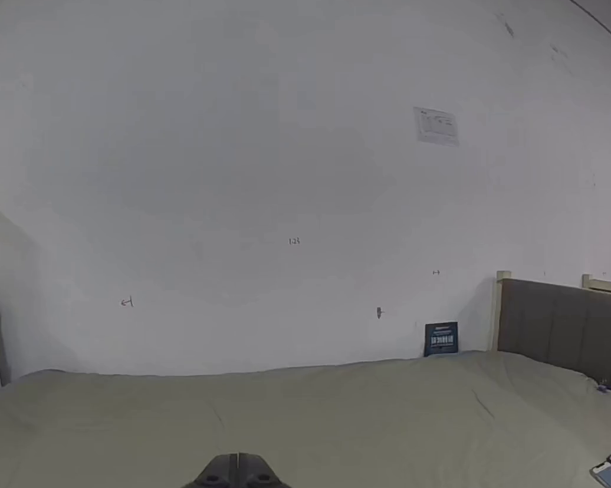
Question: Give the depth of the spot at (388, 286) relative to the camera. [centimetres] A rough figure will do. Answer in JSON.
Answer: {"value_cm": 131}

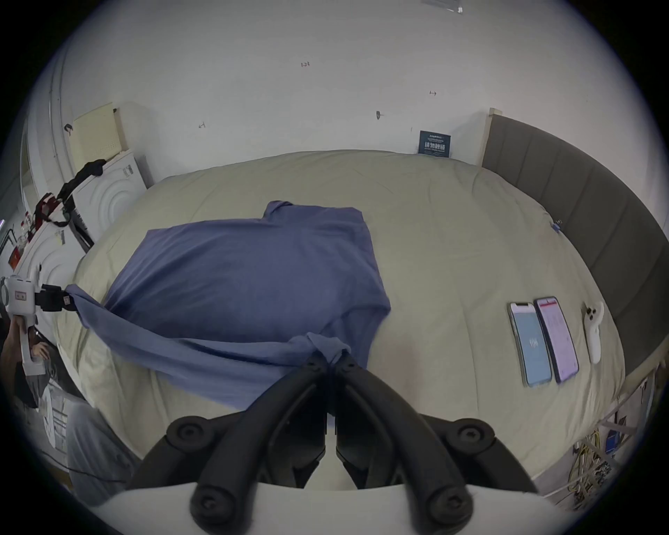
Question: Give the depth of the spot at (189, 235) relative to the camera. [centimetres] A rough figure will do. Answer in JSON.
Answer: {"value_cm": 38}

